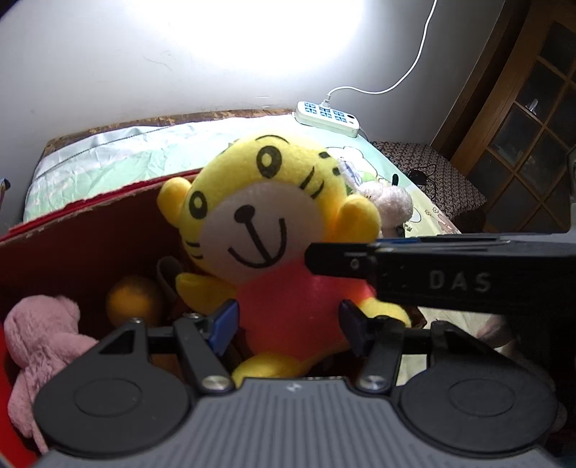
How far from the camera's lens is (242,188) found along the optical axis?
152 mm

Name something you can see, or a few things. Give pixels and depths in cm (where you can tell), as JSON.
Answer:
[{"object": "open red cardboard box", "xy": [90, 238], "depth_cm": 15.8}, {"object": "dark wooden glazed cabinet", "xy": [522, 137]}, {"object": "orange ball", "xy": [135, 301], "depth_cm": 18.7}, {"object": "pink plush toy", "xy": [40, 342]}]

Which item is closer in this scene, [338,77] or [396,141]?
[338,77]

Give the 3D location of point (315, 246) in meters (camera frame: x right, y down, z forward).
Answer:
(0.011, 0.004, 0.149)

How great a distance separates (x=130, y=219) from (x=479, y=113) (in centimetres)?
173.6

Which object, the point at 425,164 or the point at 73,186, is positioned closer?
the point at 73,186

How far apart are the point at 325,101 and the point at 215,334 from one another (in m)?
0.710

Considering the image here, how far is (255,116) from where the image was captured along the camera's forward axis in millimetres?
610

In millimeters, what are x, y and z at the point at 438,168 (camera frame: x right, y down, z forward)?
(690, -347, 1144)

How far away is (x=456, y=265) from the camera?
0.071 m

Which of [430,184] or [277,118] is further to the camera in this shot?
[430,184]

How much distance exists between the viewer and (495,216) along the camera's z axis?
1291 mm

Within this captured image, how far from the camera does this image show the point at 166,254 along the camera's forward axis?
229 mm

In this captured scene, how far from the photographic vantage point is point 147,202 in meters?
0.180

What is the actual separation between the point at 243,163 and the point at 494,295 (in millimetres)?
142

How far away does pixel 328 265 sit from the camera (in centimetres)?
14.4

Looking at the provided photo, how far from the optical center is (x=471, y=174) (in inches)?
53.10

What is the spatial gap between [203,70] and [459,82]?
1.294 meters
